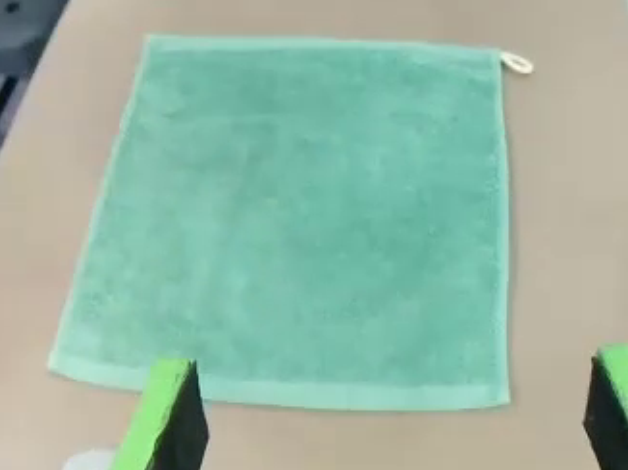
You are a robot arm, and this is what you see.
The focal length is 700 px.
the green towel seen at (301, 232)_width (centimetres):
34
